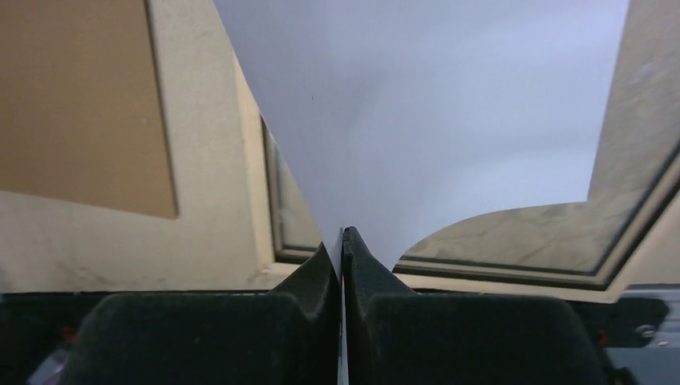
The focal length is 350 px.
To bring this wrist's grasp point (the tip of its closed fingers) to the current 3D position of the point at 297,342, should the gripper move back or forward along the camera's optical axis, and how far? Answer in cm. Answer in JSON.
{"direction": "back", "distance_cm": 10.9}

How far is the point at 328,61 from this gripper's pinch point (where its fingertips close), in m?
0.120

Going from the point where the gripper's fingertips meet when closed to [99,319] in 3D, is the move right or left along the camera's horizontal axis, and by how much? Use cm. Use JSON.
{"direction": "left", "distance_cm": 2.2}

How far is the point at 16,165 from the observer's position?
0.996ft

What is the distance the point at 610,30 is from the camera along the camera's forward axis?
21.4cm

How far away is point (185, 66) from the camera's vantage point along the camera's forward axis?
246 millimetres

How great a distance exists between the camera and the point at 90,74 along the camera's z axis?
251mm

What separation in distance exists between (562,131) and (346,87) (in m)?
0.162

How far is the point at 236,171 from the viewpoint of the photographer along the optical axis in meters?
0.293

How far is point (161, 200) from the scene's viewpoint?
0.314 m

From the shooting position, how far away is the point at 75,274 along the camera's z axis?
389mm

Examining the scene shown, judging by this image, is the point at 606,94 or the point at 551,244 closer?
the point at 606,94

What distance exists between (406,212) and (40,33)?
0.942 feet

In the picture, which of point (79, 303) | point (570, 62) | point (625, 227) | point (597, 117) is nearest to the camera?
point (570, 62)

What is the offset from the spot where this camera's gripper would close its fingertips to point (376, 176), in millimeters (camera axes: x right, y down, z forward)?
(23, -31, 99)

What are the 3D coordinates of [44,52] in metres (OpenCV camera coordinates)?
(-0.214, -0.103, 0.244)

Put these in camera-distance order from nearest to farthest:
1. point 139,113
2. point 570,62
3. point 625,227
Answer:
1. point 570,62
2. point 139,113
3. point 625,227

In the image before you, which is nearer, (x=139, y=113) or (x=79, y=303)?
(x=139, y=113)

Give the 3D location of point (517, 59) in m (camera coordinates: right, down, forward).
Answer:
(0.111, -0.090, 0.224)

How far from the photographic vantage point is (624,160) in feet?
0.860

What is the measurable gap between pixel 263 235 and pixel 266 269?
0.045m

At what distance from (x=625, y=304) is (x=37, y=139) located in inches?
22.00

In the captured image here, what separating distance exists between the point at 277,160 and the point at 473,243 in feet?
0.626

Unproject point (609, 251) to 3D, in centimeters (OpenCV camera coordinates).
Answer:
(23.9, 4.8, 31.4)

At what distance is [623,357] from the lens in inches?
15.49

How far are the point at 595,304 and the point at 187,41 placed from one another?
431 millimetres

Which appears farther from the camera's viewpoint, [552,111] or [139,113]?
[139,113]
